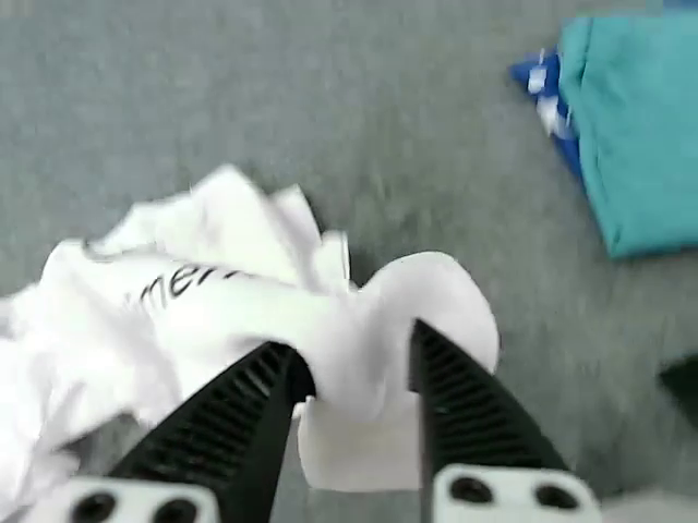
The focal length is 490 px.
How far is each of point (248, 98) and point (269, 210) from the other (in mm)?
106

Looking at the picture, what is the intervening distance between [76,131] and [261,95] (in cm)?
13.4

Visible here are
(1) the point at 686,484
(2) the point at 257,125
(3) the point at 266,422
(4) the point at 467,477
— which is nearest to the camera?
(4) the point at 467,477

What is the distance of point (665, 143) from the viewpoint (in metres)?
0.315

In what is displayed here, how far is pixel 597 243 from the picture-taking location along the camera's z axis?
0.321 meters

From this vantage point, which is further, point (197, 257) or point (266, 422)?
point (197, 257)

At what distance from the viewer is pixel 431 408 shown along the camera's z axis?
0.097 m

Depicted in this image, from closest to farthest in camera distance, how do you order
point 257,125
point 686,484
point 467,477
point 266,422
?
point 467,477, point 266,422, point 686,484, point 257,125

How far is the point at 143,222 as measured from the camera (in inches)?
12.60

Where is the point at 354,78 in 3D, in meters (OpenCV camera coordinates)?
(0.015, -0.134, 0.374)

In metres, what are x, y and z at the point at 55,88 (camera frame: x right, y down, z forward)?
(-0.206, -0.124, 0.367)

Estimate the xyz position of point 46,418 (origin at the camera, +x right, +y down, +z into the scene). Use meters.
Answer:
(-0.162, 0.092, 0.280)

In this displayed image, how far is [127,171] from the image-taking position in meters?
0.345

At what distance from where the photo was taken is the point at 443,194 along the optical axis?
33.4 cm

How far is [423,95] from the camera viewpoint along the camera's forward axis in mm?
365

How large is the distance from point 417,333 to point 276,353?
35 millimetres

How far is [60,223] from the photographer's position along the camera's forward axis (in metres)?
0.335

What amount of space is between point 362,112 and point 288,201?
0.092m

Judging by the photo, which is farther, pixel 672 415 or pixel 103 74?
pixel 103 74

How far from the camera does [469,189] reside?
13.18 inches

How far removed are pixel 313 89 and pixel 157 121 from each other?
0.116m

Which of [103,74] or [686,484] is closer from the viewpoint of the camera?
[686,484]

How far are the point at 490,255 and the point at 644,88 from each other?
15.1 centimetres
